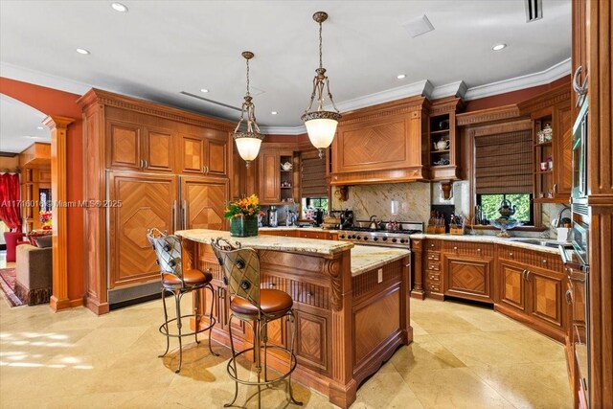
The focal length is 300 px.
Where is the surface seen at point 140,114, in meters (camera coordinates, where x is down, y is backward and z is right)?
(-1.24, -4.17, -2.29)

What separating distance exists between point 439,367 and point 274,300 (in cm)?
160

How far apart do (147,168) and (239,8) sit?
2.63 meters

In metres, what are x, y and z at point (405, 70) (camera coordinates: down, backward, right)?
(-1.68, -3.80, 1.25)

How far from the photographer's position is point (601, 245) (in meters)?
1.05

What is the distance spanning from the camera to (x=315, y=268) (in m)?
2.24

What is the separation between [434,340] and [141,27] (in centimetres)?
414

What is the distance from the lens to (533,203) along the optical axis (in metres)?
3.87

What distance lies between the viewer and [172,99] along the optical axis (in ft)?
15.4

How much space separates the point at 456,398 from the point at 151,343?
9.03ft

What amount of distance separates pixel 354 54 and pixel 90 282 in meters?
4.42

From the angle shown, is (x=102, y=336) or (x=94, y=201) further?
(x=94, y=201)

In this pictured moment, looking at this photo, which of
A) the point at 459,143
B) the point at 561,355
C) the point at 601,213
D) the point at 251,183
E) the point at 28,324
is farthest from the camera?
the point at 251,183

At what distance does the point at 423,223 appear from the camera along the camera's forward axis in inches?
185

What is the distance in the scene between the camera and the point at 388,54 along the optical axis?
3387 millimetres

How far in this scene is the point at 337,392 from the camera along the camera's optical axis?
208cm

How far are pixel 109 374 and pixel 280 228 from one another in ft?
11.4

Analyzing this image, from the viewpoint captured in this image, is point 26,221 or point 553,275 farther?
point 26,221

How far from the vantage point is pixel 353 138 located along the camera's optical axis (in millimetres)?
4922

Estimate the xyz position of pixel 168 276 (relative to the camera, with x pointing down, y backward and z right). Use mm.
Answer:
(654, -2756, -1260)

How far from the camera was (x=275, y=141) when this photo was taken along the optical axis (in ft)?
21.3

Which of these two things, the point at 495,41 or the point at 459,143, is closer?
the point at 495,41

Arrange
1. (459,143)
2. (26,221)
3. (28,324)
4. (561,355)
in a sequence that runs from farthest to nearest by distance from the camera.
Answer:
(26,221), (459,143), (28,324), (561,355)
